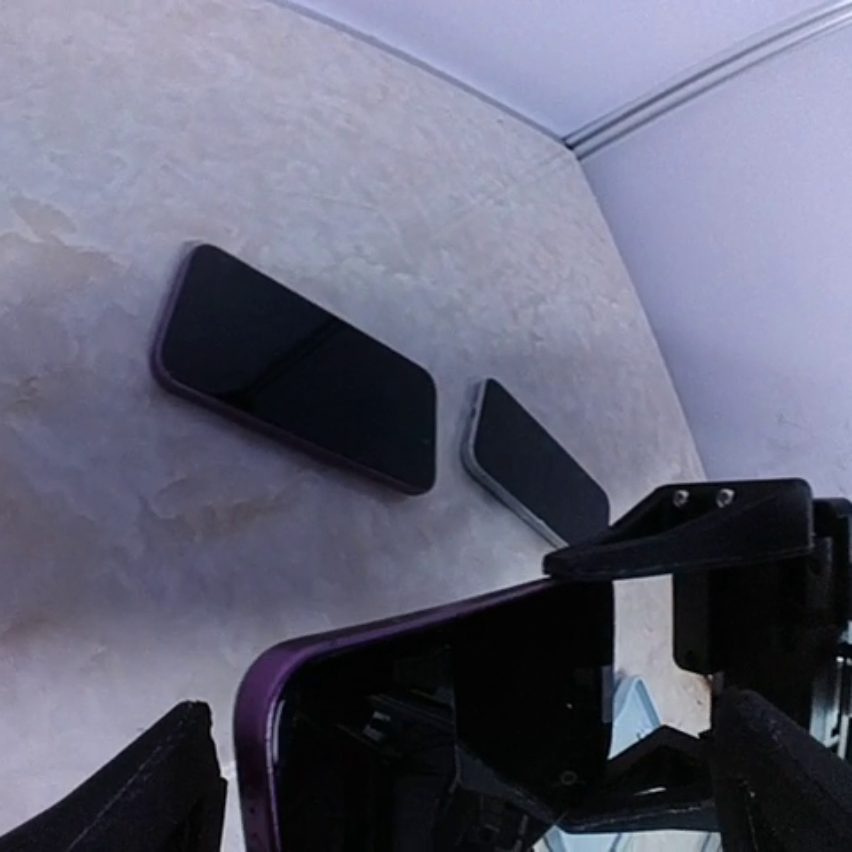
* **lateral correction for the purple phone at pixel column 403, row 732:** Left by 1.0 cm.
